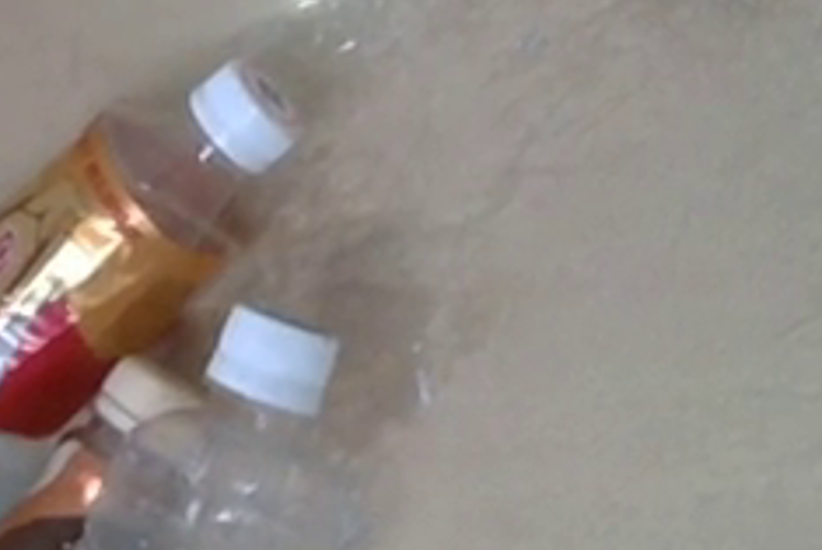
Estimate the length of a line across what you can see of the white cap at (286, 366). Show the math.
Real span ≈ 3.0 cm
Endpoints: (218, 342), (326, 381)
Apparent span = √((326 − 218)² + (381 − 342)²) = 115 px
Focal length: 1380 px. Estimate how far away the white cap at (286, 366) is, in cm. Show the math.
Distance from the camera = focal length × real span ÷ apparent span = 1380 × 3.0 ÷ 115 = 36.0 cm
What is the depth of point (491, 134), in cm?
37.8
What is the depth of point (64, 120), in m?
0.483
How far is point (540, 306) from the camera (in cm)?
35.6
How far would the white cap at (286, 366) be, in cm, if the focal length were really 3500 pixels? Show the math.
Distance from the camera = focal length × real span ÷ apparent span = 3500 × 3.0 ÷ 115 = 91.3 cm
